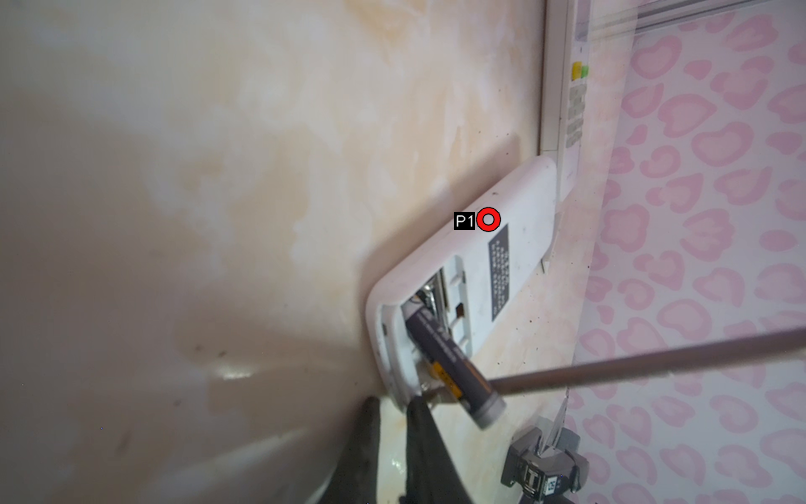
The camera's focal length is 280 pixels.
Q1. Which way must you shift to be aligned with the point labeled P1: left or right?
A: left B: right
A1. B

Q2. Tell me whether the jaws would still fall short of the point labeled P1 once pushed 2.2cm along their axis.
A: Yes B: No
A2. A

